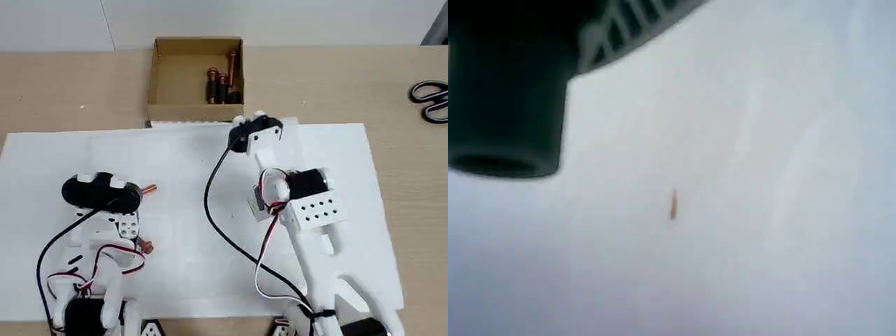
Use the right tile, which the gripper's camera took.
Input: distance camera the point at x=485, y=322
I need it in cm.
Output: 7.3
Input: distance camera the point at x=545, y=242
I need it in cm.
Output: 7.6
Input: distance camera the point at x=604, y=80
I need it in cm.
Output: 8.0
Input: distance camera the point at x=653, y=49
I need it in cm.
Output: 8.3
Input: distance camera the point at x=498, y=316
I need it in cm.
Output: 7.4
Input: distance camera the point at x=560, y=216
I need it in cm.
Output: 7.7
